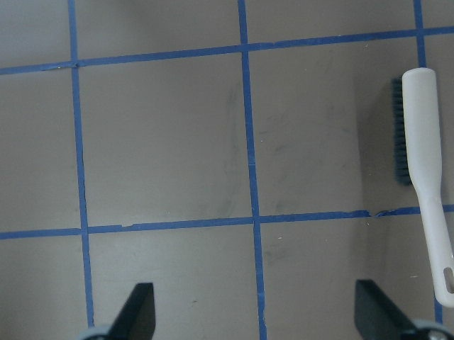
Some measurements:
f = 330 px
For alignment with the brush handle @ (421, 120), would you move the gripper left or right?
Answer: Right
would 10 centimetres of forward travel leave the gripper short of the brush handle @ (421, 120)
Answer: Yes
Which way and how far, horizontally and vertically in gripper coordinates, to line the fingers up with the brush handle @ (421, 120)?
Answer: Right: 21.8 centimetres / up: 9.6 centimetres
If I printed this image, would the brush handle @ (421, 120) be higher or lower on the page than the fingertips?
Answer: Higher
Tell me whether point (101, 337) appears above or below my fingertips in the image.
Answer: Below
